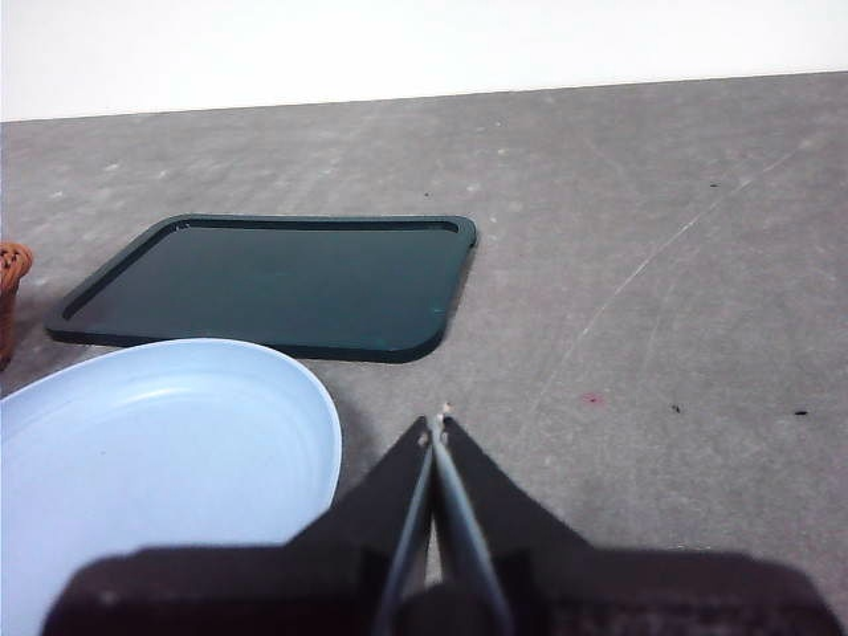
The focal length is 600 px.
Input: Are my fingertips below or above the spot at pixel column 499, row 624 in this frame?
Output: Above.
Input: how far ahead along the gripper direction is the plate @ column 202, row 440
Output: Approx. 150 mm.
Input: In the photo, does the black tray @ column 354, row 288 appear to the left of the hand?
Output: Yes.
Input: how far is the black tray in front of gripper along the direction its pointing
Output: Approx. 261 mm.
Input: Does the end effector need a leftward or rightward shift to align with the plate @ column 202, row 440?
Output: Left.
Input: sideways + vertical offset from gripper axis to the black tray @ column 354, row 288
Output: 52 mm to the left; 50 mm down.
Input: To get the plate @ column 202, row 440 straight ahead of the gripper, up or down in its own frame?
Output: Down.
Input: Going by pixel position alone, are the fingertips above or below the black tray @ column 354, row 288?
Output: Below.
